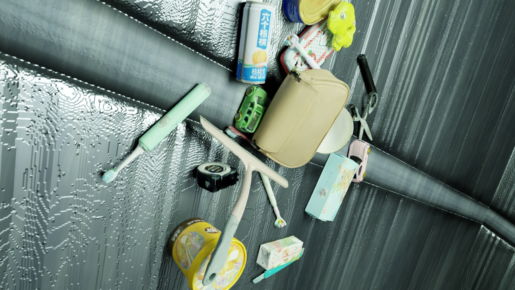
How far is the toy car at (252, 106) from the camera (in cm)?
70.6
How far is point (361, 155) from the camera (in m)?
0.99
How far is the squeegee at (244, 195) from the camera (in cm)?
63.2
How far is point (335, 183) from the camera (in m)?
0.94
